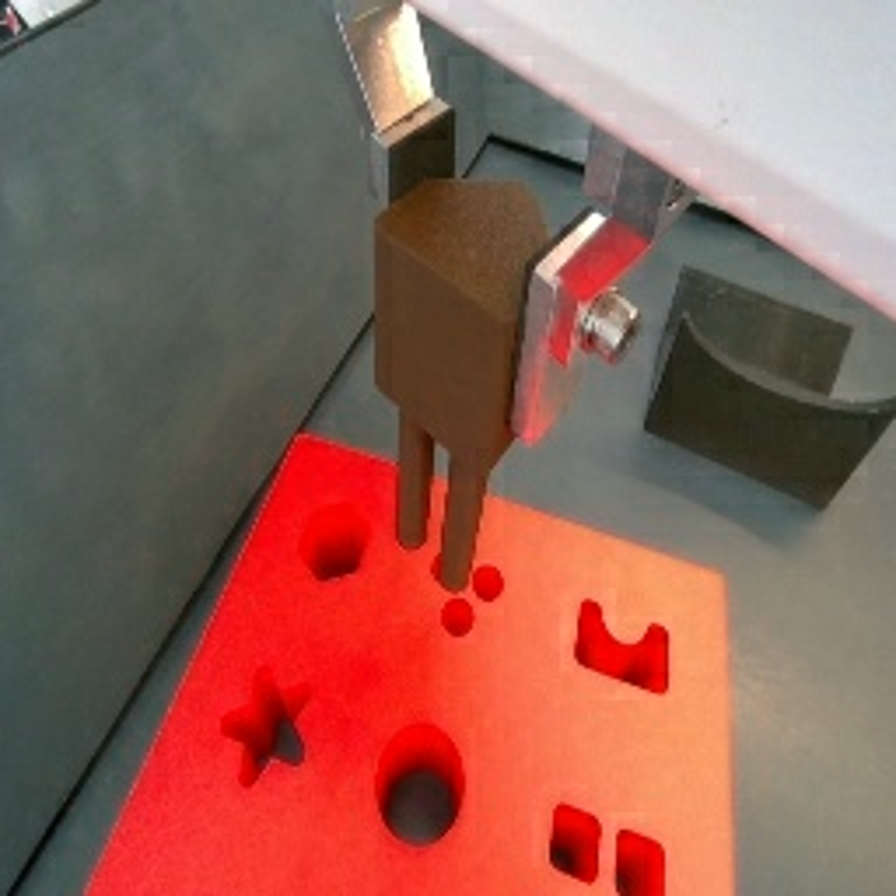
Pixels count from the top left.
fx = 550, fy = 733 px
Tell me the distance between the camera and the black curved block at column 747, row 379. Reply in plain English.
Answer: I'd estimate 12.9 in.
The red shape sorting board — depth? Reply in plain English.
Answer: 9.4 in, roughly.
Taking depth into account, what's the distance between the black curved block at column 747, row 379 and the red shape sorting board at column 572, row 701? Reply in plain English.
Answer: Straight line: 7.6 in.
